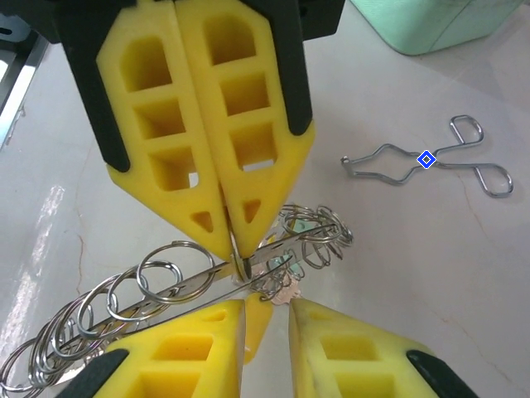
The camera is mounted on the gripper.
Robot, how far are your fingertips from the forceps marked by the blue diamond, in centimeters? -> About 30.6 centimeters
